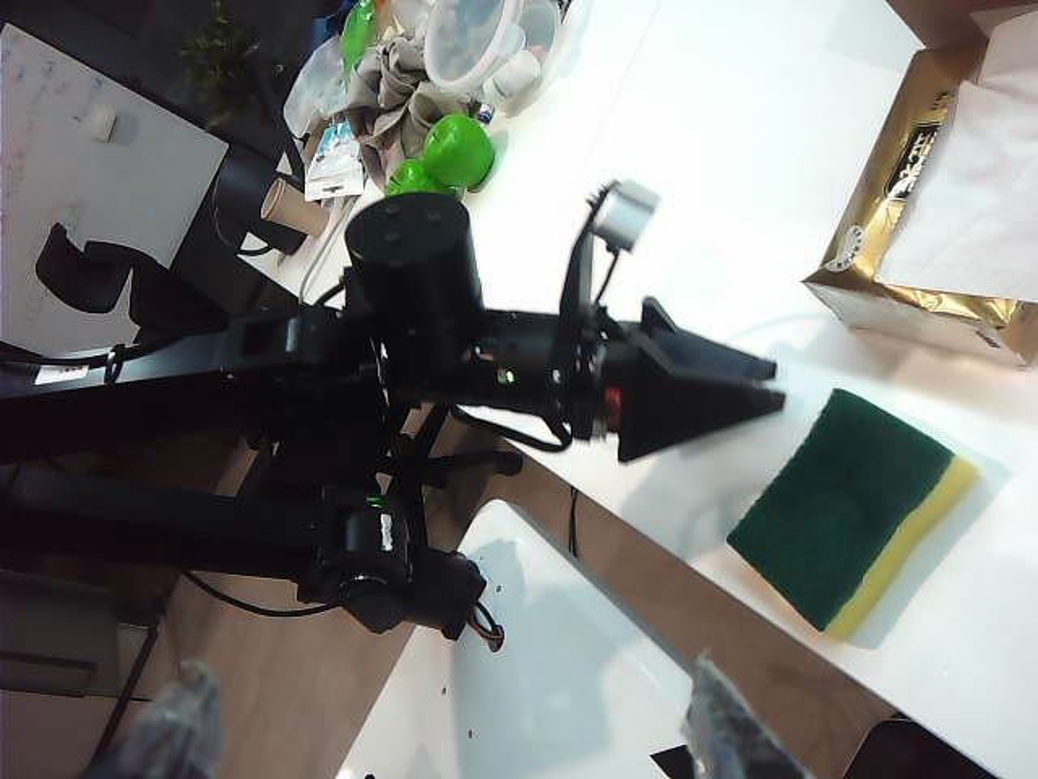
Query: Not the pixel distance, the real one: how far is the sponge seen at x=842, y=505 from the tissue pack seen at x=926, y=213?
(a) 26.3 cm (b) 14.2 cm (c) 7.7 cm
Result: b
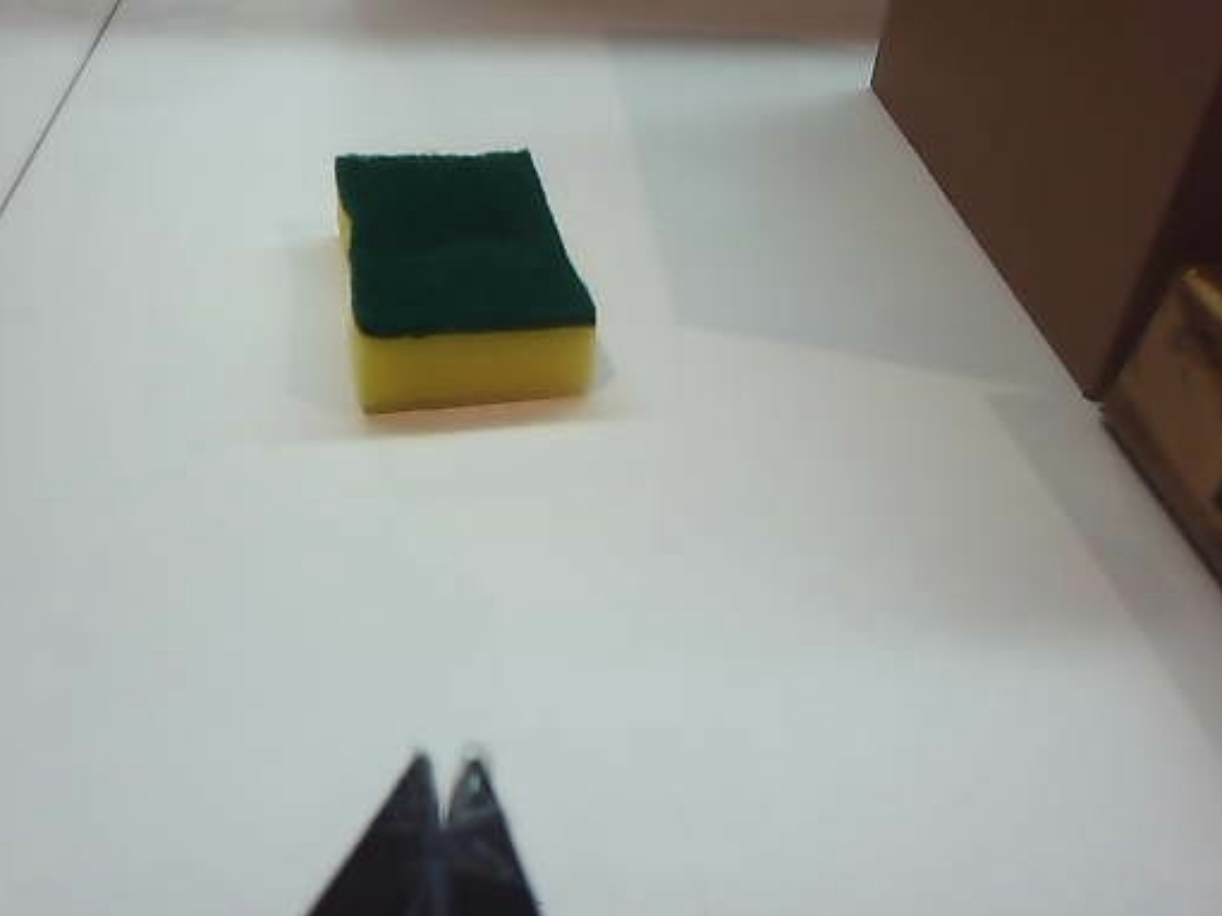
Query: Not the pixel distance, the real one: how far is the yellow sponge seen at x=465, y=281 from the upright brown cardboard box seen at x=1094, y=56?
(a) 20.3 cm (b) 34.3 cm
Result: a
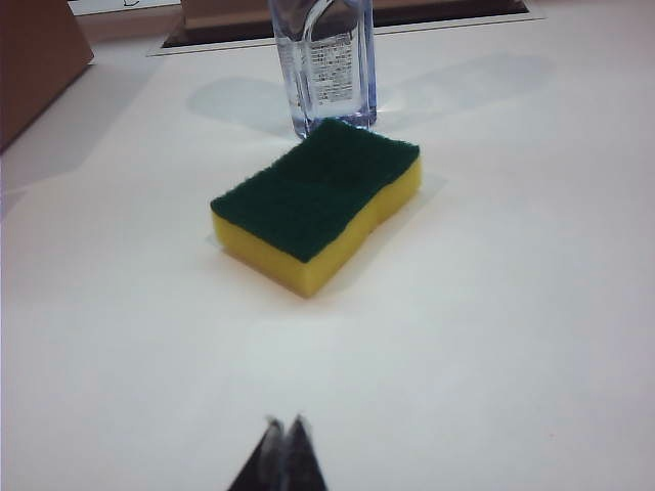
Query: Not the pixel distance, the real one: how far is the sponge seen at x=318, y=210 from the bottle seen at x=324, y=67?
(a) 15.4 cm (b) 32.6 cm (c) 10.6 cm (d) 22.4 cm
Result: c
